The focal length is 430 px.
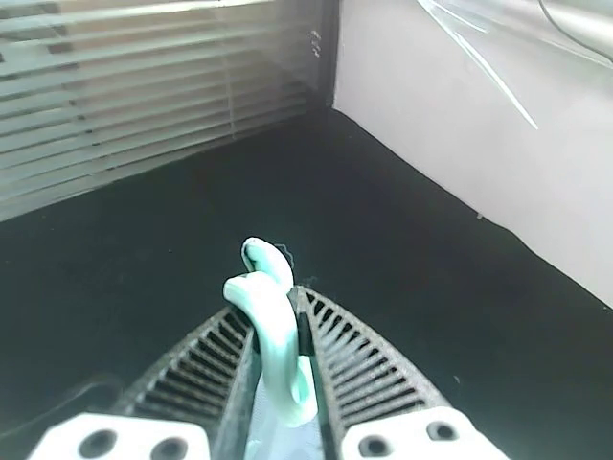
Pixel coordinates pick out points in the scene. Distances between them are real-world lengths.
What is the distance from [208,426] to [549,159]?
1.555ft

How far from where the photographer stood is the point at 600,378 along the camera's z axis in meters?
0.40

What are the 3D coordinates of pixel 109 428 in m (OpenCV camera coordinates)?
(-0.032, 0.035, 0.074)

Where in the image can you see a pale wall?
[479, 115]

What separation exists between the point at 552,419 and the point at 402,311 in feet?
0.51

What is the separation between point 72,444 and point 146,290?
39.7 centimetres

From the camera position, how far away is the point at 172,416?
0.08m

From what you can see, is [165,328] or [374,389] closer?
[374,389]

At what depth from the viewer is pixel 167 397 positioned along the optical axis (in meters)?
0.09

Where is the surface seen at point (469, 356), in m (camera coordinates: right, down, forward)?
(0.160, 0.126, 0.416)

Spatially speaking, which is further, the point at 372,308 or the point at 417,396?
the point at 372,308

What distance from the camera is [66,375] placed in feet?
1.23

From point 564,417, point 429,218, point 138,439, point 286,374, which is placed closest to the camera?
point 138,439

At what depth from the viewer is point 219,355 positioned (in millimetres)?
105

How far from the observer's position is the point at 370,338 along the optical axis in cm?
10.6

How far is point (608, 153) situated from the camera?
40.5 cm

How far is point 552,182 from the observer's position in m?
0.46

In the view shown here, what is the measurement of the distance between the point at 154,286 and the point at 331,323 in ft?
1.24
